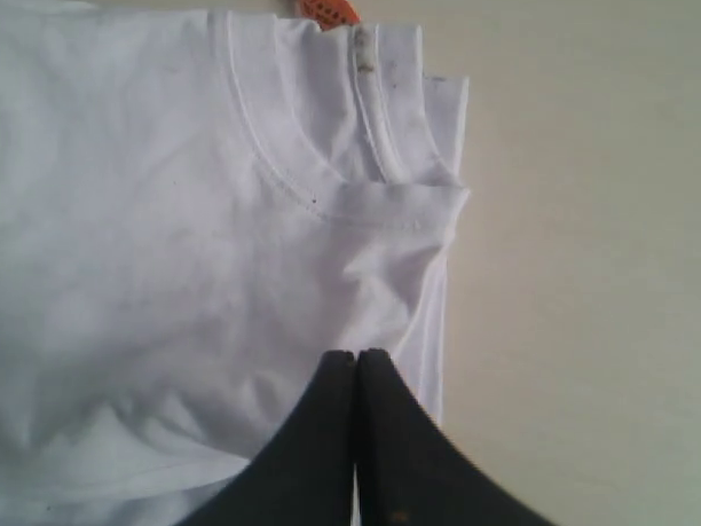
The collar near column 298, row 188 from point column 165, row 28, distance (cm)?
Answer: Close to 9.1 cm.
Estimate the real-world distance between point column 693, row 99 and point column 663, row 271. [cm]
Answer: Around 8.1 cm.
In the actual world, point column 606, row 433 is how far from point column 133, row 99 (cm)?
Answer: My estimate is 22.6 cm.
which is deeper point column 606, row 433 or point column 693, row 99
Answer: I'd go with point column 693, row 99.
